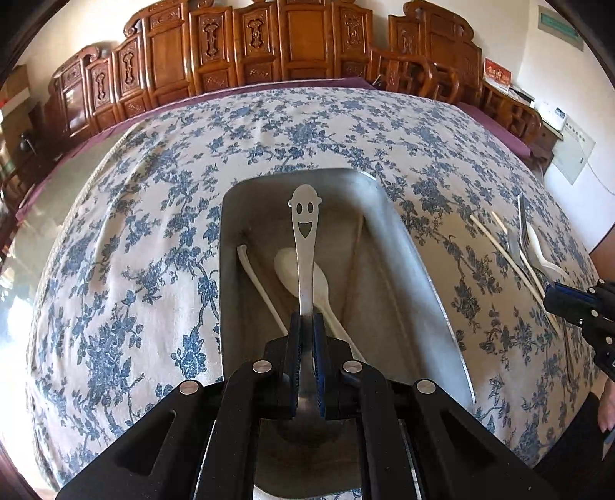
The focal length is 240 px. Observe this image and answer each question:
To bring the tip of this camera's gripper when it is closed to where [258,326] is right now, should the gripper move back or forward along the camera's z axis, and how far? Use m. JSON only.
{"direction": "forward", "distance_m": 0.035}

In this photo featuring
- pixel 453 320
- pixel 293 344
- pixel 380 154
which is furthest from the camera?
pixel 380 154

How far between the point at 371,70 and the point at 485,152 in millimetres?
924

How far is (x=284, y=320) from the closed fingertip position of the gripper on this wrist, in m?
0.038

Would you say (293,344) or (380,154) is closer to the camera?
(293,344)

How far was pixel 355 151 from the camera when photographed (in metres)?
0.297

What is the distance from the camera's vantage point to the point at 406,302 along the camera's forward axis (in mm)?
161

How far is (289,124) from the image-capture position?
1.151ft

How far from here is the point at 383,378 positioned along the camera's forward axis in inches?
2.84

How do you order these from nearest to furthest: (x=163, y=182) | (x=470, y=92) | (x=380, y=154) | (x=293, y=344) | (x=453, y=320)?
(x=293, y=344)
(x=453, y=320)
(x=163, y=182)
(x=380, y=154)
(x=470, y=92)

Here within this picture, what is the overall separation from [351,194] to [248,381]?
0.575ft

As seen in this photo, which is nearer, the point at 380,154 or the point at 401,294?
the point at 401,294

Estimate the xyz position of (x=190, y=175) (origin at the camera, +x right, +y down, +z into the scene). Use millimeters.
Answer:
(-156, -115, 273)

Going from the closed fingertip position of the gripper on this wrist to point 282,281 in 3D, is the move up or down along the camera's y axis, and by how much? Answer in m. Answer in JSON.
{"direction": "up", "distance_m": 0.019}

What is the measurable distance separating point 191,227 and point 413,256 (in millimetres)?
207

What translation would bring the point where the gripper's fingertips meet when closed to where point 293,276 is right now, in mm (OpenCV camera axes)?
(-10, -23, 49)

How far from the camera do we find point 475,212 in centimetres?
24.3

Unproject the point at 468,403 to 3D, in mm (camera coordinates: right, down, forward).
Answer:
(95, 83, 96)

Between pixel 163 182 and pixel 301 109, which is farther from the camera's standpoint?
pixel 301 109

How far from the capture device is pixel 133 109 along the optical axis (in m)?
0.824

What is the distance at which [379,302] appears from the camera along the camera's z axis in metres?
0.178

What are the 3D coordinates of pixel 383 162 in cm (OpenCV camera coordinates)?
(10.2, -13.4, 28.8)

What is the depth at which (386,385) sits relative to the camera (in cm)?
6.8

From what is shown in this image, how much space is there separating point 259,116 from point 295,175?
11.38 inches

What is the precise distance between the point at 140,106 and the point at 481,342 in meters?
1.550

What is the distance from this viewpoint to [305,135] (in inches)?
12.90

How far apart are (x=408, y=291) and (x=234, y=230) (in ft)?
0.463
